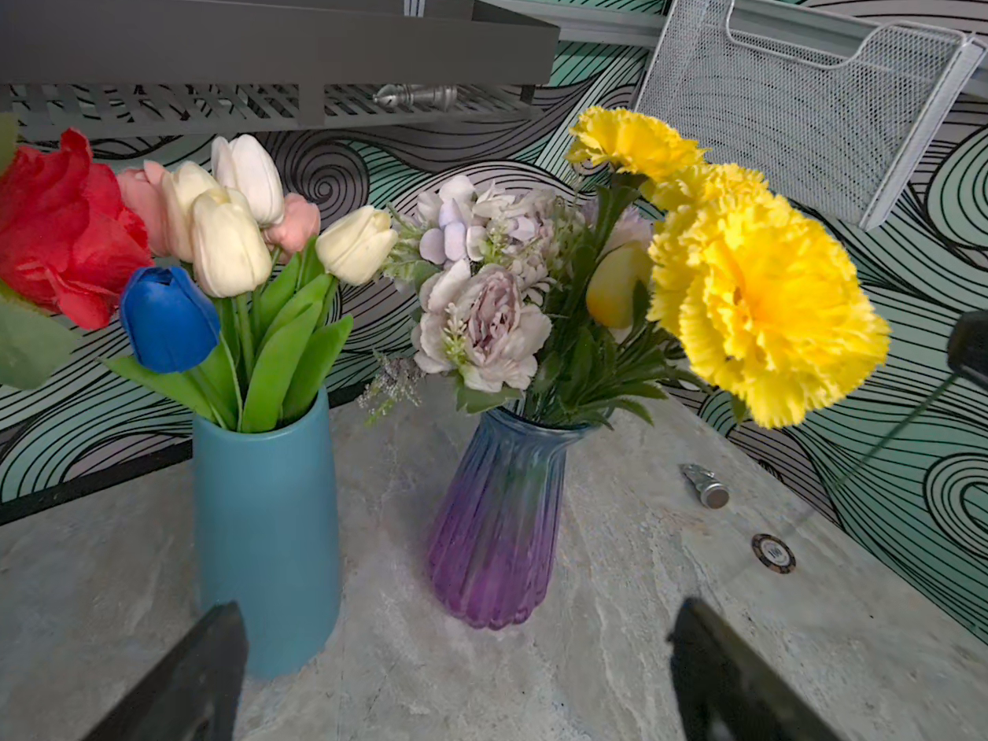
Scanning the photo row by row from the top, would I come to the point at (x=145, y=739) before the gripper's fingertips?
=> No.
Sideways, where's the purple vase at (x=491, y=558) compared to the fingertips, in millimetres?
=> Right by 25mm.
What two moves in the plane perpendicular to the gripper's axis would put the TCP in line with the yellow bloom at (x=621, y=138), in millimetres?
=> Right by 81mm / up by 44mm.
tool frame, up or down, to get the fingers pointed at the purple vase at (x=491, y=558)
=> Down.
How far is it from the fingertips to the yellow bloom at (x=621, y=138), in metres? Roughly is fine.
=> 0.23m.
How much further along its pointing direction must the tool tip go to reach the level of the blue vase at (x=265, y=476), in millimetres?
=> 157mm.
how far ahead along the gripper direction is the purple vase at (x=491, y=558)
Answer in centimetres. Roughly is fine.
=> 21cm.
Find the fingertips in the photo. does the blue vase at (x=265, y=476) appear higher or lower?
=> Higher.
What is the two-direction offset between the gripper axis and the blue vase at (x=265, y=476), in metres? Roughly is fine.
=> Left by 0.10m / down by 0.11m.
